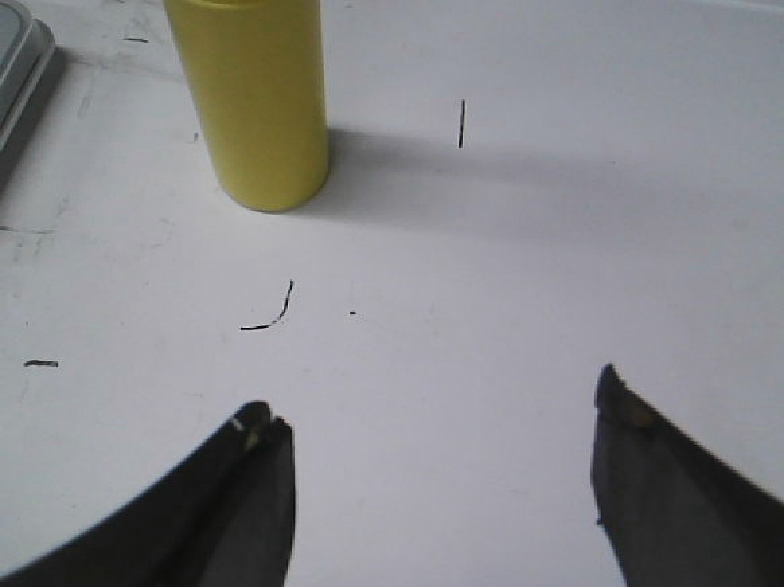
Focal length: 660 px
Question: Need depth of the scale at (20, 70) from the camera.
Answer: 36.0 cm

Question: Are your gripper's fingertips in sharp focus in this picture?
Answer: No, they look blurry.

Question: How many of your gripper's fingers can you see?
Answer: I can see two of them.

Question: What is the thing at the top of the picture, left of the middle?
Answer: It's a yellow, cylinder-shaped object, possibly a can or container, with its top out of view.

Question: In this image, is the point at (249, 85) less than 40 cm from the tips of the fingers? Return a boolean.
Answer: True

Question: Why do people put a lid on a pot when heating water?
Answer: A lid keeps the heat and steam in, so the water boils sooner.

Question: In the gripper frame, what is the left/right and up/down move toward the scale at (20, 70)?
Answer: Left 22.3 cm, then up 4.2 cm

